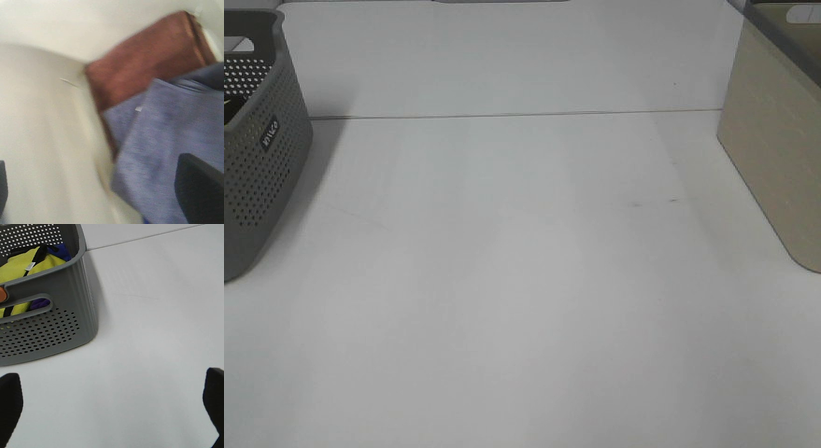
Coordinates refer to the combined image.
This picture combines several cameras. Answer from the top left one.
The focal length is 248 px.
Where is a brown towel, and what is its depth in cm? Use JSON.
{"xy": [147, 59], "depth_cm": 33.0}
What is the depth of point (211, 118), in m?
0.267
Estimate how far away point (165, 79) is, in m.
0.322
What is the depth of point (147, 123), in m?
0.302
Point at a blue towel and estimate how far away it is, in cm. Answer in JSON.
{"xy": [176, 129], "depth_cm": 28.3}
